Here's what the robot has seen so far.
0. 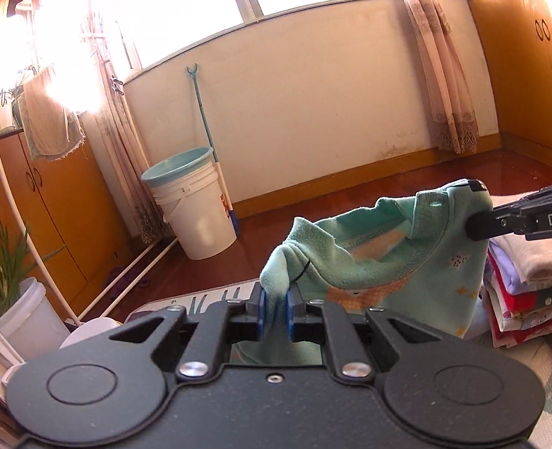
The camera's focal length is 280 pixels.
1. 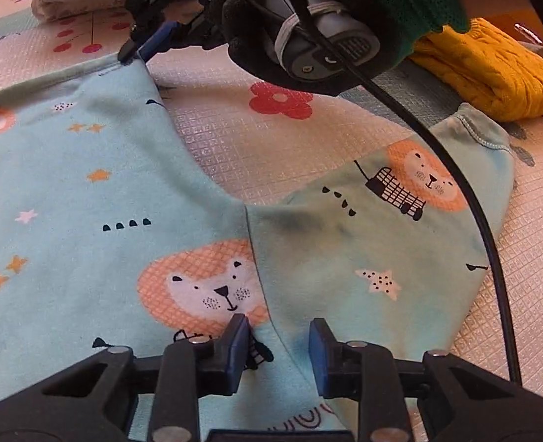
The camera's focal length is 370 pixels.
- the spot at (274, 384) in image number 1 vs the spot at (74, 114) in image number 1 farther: the spot at (74, 114) in image number 1
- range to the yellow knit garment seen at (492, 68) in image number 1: 29cm
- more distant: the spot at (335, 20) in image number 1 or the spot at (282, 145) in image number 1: the spot at (282, 145) in image number 1
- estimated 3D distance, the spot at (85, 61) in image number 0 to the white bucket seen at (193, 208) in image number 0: 110cm
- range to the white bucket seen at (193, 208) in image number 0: 118cm
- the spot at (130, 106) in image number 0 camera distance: 133cm
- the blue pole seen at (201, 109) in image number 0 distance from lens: 131cm
